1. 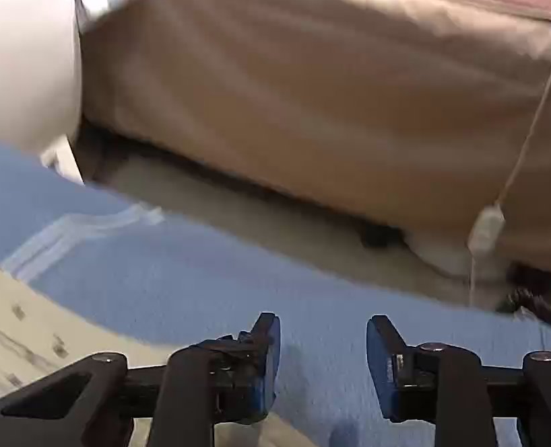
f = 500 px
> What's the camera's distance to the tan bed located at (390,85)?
about 79.3 cm
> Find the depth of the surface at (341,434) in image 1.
about 17.9 cm
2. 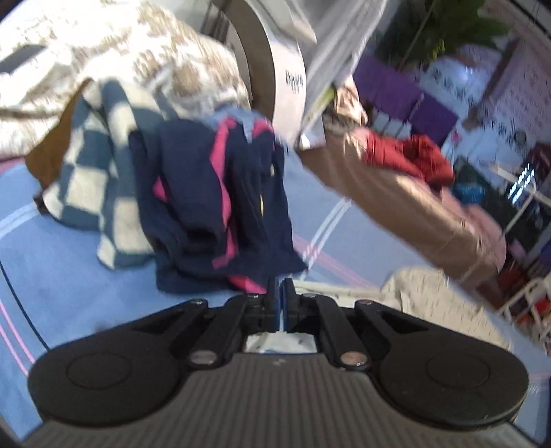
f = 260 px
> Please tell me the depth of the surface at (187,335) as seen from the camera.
about 7.3 cm
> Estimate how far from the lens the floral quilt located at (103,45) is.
about 28.6 cm
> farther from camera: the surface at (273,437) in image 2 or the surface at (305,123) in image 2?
the surface at (305,123) in image 2
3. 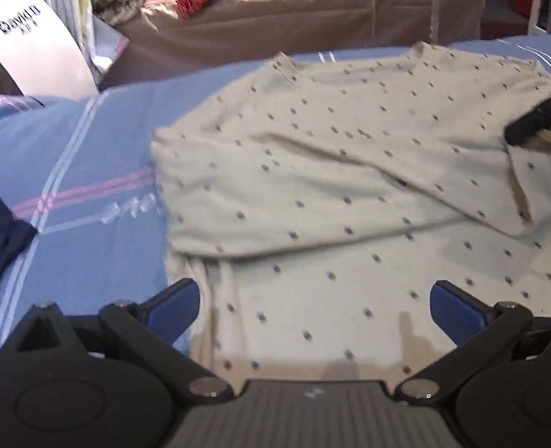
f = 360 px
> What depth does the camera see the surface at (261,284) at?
about 22.5 cm
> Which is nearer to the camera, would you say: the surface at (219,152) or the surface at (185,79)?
the surface at (219,152)
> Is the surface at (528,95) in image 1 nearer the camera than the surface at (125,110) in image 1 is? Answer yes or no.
yes
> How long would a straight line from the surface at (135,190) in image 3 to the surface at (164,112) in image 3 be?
about 11.9 cm
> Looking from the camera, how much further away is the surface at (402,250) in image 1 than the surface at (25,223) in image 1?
about 81.3 cm
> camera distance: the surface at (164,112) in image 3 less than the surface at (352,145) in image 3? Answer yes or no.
no
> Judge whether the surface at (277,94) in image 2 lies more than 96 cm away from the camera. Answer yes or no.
no
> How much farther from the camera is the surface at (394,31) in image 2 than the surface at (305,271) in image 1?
208.9 cm
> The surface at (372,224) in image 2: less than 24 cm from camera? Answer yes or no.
no
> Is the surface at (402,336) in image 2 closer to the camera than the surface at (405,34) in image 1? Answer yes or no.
yes
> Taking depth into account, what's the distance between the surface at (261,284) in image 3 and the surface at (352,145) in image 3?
about 13.7 cm
